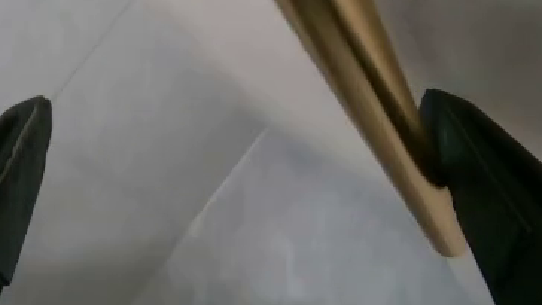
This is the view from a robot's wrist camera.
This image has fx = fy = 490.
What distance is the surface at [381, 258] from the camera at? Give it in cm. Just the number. 73.5
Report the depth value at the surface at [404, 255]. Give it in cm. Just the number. 72.6
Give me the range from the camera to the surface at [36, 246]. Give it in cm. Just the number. 66.6
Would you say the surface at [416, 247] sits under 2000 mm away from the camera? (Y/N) Y
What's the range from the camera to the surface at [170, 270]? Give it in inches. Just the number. 34.3
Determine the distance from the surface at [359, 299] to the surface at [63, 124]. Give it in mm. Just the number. 478
